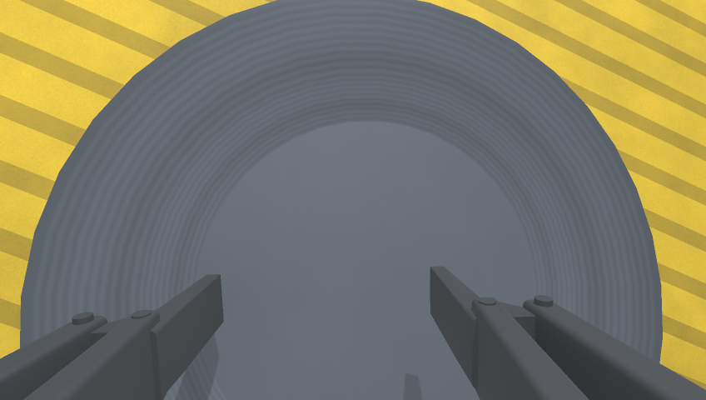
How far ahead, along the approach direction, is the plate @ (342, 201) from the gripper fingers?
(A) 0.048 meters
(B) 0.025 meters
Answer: (B) 0.025 meters
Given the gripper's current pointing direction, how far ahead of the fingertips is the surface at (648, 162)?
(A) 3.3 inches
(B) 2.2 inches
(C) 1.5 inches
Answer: (B) 2.2 inches
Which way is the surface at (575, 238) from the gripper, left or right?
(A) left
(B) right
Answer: (B) right
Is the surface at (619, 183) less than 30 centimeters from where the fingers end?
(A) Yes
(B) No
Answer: (A) Yes
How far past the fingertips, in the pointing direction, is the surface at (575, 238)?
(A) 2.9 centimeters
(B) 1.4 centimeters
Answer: (A) 2.9 centimeters
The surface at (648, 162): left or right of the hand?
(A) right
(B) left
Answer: (A) right
